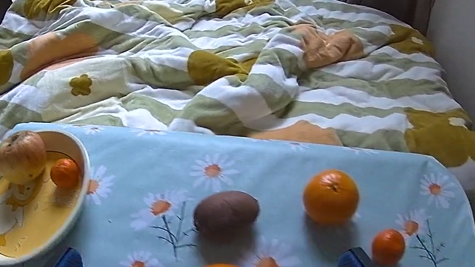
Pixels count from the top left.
(1) Cutting the photo along a vertical line between the kiwi and the orange seen at [330, 197], which half, right or left, would the orange seen at [330, 197] end up in?
Solution: Right
(2) Ignoring the half of the frame that the orange seen at [330, 197] is missing from, which half remains to look at, left or right?
Solution: Right
